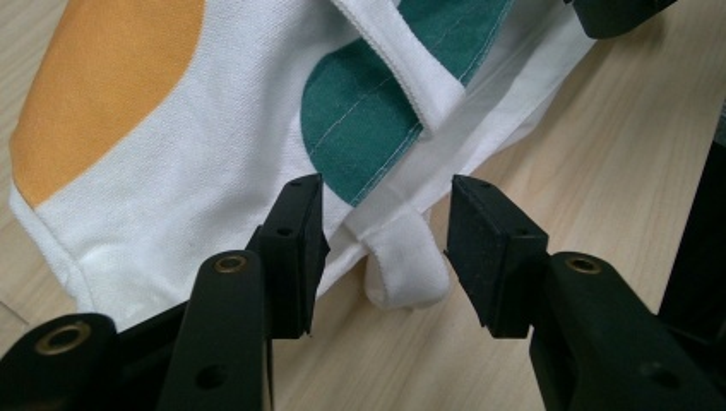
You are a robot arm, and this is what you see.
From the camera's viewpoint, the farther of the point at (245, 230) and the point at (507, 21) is the point at (507, 21).
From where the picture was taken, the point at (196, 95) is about 118 mm away.
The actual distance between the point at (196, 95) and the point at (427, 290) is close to 97 mm.
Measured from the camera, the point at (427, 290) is 121 mm away.
